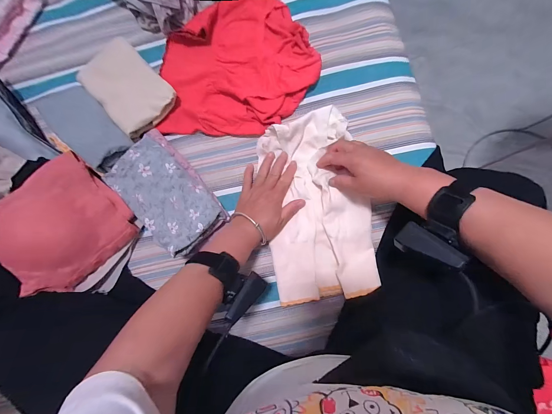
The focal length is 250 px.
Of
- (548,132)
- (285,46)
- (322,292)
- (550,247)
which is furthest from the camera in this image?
(548,132)

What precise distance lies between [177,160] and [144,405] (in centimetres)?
34.7

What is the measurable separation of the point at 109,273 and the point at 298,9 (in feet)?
1.99

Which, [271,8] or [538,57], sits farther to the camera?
[538,57]

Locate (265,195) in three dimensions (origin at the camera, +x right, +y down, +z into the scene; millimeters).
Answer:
(-17, -19, 415)

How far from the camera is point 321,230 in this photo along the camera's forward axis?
41.3 cm

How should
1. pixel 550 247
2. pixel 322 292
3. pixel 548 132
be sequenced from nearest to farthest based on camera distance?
1. pixel 550 247
2. pixel 322 292
3. pixel 548 132

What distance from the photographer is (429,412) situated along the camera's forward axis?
0.531ft

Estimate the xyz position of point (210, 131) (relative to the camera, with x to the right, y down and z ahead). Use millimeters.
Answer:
(-119, -137, 461)

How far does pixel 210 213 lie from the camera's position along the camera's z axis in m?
0.40

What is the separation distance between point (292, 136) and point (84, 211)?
1.177ft

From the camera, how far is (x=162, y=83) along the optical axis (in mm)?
464

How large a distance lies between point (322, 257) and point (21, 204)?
0.47 m

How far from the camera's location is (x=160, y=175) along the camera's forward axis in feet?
1.39

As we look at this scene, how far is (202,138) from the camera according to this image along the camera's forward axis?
463 mm

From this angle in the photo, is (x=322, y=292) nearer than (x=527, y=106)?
Yes

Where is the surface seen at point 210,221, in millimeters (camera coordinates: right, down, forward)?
(-102, 23, 398)

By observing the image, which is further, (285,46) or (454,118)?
(454,118)

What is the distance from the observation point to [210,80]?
1.553ft

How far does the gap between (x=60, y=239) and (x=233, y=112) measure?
1.151 feet

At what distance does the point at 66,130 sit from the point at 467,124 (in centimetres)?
115.7

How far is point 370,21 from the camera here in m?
0.47

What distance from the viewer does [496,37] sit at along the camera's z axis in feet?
3.36
